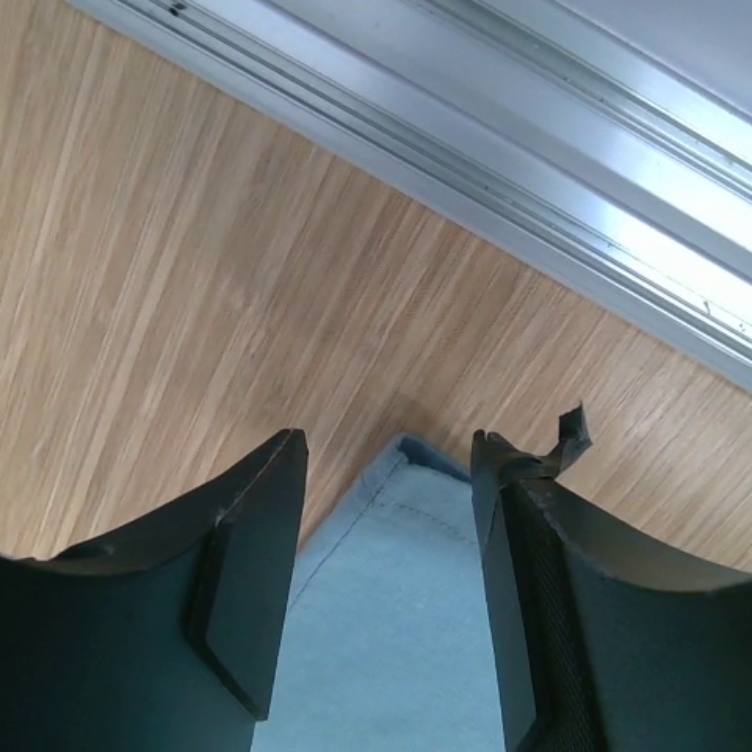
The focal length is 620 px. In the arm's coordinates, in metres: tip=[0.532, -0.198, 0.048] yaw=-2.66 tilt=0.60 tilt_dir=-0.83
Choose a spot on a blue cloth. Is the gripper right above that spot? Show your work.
Blue cloth: at (386, 666)
Spot straight below the gripper: (404, 410)
Gap right in the image ~ -0.005 m
Gap up in the image ~ -0.094 m
Image right, in the arm's axes = (cos(yaw), sin(yaw)) = (cos(-2.66), sin(-2.66)) = (-0.886, -0.463)
Image up, in the arm's axes = (-sin(yaw), cos(yaw)) = (0.463, -0.886)
Move = gap right * image right + gap up * image up = -0.005 * (-0.886, -0.463) + (-0.094) * (0.463, -0.886) = (-0.039, 0.086) m
New position = tip + move = (0.532, -0.198) + (-0.039, 0.086) = (0.493, -0.112) m
Length of the move = sqrt((-0.039)**2 + 0.086**2) = 0.094 m
Lined up (within 0.02 m)? 0.094 >= 0.02, so no
